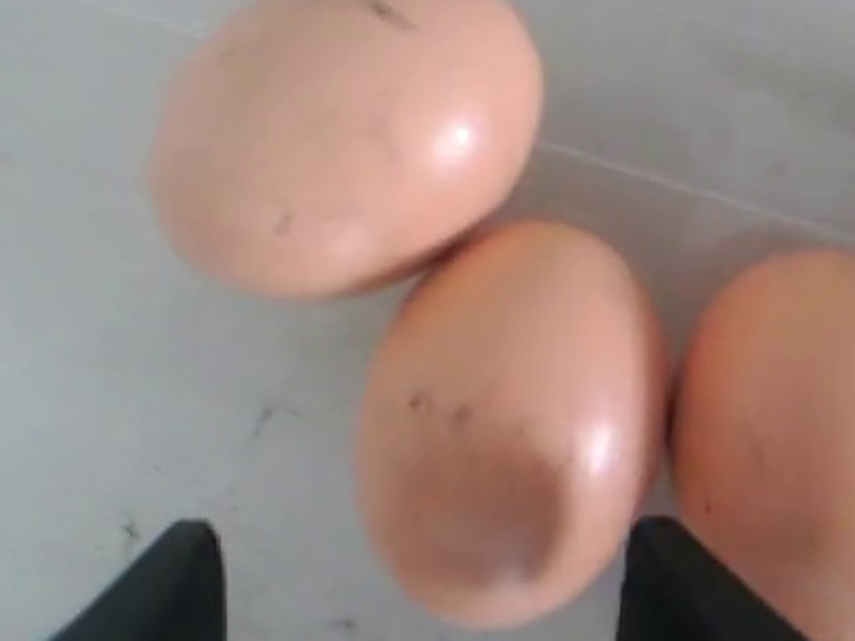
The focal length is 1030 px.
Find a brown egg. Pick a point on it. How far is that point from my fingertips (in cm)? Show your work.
Where the fingertips would meet: pixel (425, 592), depth: about 12.0 cm
Brown egg: pixel (513, 408), depth: about 13.4 cm
Forward = object depth - fingertip depth = 13.4 - 12.0 = 1.4 cm
Right of the fingertips: about 1.1 cm
Down from the fingertips: about -2.0 cm
Total distance = sqrt(forward^2 + right^2 + down^2) = sqrt(1.4^2 + 1.1^2 + (-2.0)^2) = 2.7 cm
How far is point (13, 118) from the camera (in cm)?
18.4
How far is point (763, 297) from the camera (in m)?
0.133
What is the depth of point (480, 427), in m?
0.135
